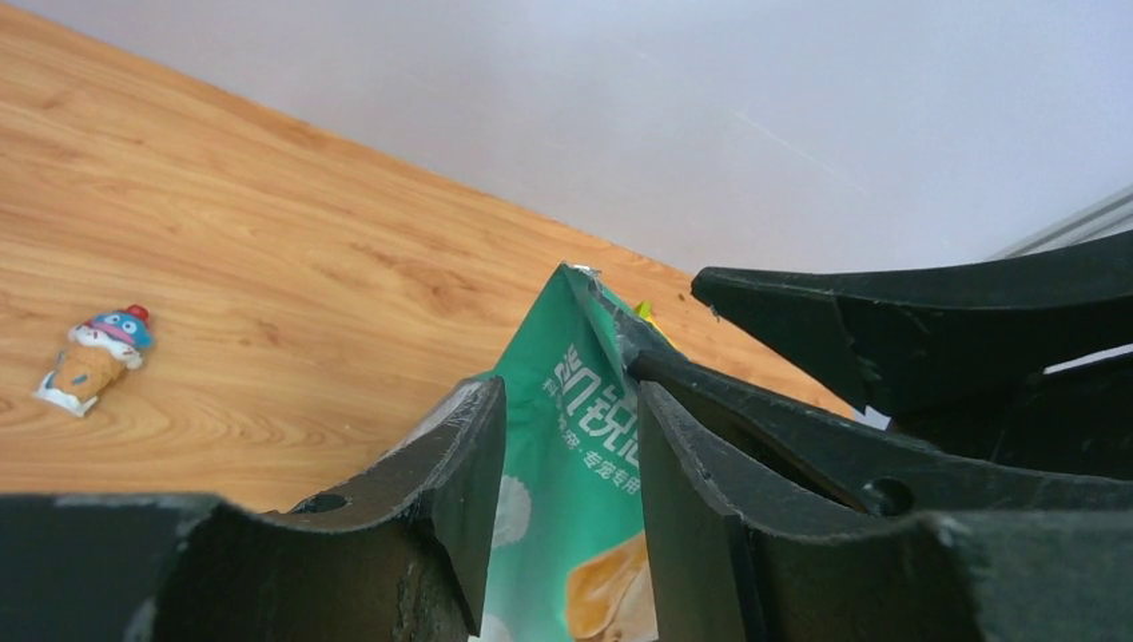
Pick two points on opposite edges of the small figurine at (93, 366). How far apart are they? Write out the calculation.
True size ≈ 7.2 cm
Endpoints: (70, 411), (125, 309)
Size in the image = √((125 − 70)² + (411 − 309)²) = 116 px
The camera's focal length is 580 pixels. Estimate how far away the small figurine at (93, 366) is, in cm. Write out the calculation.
Distance = focal length × true size / size in the image = 580 × 7.2 / 116 = 36.0 cm
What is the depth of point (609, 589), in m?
0.236
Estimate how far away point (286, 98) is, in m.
0.556
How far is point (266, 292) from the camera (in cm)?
47.8
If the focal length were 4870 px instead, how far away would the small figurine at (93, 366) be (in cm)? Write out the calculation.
Distance = focal length × true size / size in the image = 4870 × 7.2 / 116 = 302.3 cm
